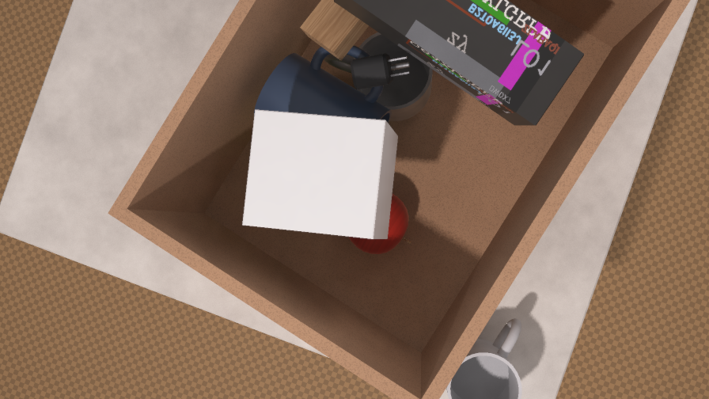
Q: Is the mug at (489, 370) at a shallower depth than the plug at (375, 70)? Write 1 for yes and 0 for no.
A: 0
Q: Is the surface at (642, 321) at a shallower depth than the box at (320, 174)? Write 1 for yes and 0 for no.
A: 0
Q: Is the surface at (393, 93) at a shallower depth than the surface at (472, 298)? Write 1 for yes and 0 for no.
A: 0
Q: Is the surface at (127, 106) at a shallower depth than the surface at (271, 345)? Write 1 for yes and 0 for no.
A: 1
